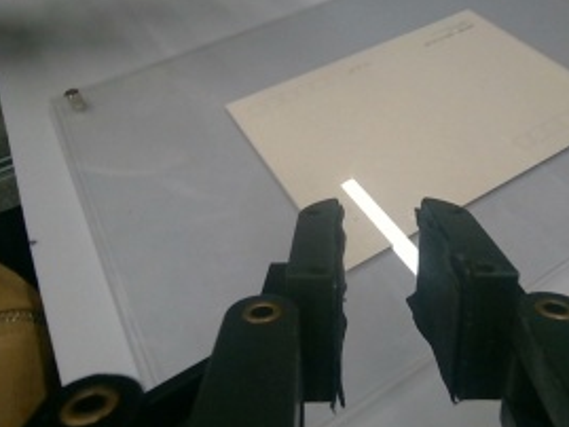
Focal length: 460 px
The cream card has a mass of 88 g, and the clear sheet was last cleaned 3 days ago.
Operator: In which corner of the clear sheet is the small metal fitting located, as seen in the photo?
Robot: The small metal fitting is at the upper-left corner of the clear sheet.
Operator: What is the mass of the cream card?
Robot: The mass of the cream card is 88 g.
Operator: Distance, the point at (352, 258) to the card at (432, 102)?
Robot: Just about 11 centimetres.
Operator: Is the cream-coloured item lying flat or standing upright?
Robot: It is lying flat.
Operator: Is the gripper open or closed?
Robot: The gripper is open.
